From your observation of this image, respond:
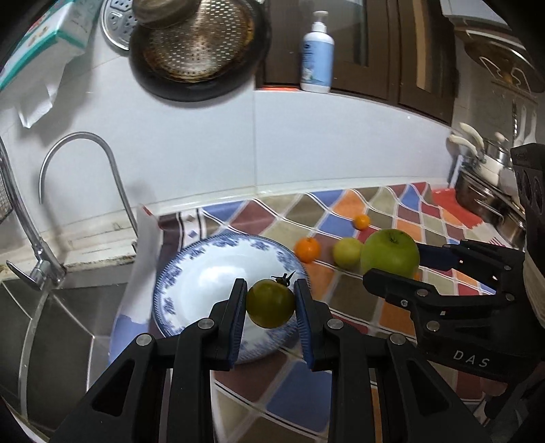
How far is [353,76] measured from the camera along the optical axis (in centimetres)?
37.1

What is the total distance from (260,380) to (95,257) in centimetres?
40.1

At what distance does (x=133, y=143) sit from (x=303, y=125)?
316mm

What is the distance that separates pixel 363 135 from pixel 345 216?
0.19 metres

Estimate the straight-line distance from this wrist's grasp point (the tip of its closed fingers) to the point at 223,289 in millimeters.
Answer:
171

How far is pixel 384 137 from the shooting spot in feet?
1.35

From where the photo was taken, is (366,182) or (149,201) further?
(366,182)

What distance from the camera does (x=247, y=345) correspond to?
0.21 m

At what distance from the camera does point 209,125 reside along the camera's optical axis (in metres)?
0.32

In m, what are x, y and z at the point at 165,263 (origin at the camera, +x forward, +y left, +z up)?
(0.313, 0.173, -0.052)

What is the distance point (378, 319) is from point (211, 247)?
28.1 centimetres

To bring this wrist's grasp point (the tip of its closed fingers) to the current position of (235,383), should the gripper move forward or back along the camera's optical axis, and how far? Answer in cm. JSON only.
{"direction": "forward", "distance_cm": 4.8}

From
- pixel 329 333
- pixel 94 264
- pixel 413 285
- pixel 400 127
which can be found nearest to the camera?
pixel 329 333

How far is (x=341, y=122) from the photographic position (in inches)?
14.59

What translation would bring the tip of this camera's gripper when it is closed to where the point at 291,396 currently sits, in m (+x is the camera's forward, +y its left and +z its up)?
(0.037, -0.023, -0.137)

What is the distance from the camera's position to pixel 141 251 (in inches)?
10.87

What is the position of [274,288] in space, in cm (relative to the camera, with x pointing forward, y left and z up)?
(10.6, -0.2, -3.0)

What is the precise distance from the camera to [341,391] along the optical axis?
0.148 feet

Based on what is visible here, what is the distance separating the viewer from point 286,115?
339 millimetres

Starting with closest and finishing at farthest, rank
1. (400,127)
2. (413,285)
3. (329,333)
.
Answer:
(329,333), (413,285), (400,127)

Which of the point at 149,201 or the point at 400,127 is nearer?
the point at 149,201

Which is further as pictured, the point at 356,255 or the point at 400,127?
the point at 400,127

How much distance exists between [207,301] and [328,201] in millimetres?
312

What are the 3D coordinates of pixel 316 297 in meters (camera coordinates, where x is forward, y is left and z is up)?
(0.272, -0.064, -0.091)

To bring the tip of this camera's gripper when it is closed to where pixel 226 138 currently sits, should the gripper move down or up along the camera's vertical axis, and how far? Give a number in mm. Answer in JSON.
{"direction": "up", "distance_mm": 198}

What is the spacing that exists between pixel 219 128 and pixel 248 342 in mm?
330

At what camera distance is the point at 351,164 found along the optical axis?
1.436ft
